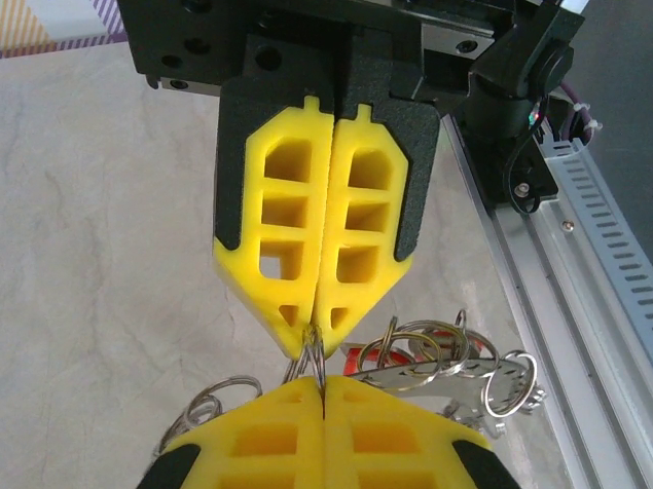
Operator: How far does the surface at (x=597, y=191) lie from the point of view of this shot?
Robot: Roughly 39 cm.
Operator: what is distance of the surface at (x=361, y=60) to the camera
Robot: Roughly 9 cm.
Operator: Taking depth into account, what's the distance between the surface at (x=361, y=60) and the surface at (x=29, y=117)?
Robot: Roughly 59 cm.
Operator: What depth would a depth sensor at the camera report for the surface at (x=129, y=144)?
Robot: Roughly 47 cm.
